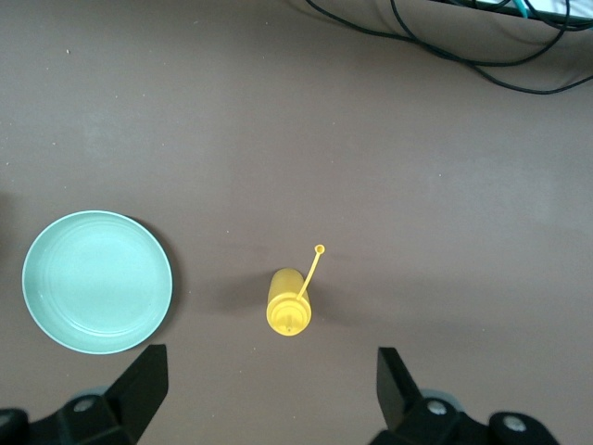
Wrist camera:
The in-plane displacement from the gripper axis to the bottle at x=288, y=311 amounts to 0.2 cm to the right and 5.5 cm down.
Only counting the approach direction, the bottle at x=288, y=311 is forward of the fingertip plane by 20.1 cm.
